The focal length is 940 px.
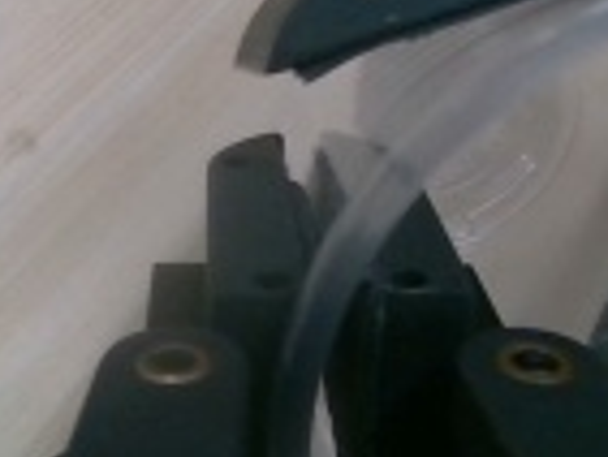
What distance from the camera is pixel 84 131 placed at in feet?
0.654

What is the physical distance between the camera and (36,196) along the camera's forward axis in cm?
19.0

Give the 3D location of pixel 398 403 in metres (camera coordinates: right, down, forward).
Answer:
(0.007, 0.014, 0.079)

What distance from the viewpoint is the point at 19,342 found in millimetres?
181

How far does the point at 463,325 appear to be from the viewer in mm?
77

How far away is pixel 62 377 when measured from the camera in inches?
7.26

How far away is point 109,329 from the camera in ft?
0.631

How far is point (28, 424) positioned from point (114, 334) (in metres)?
0.025

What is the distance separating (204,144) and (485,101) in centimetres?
14.7

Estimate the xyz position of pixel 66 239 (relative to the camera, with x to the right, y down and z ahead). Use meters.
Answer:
(-0.049, 0.002, 0.191)

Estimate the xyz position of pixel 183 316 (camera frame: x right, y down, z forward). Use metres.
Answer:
(-0.011, 0.008, 0.088)

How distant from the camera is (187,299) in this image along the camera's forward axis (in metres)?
0.090

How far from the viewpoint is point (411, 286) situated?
0.257ft

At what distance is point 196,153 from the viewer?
0.216m
